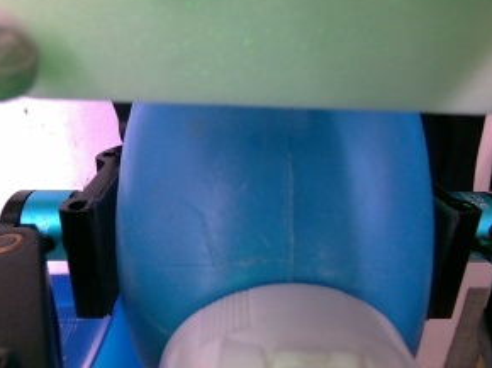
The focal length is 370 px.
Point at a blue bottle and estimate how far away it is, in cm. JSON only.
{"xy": [275, 195], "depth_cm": 6.4}
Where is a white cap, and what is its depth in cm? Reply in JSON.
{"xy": [292, 324], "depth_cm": 5.4}
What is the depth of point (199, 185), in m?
0.066
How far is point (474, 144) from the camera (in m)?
0.346
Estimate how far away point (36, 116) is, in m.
0.278
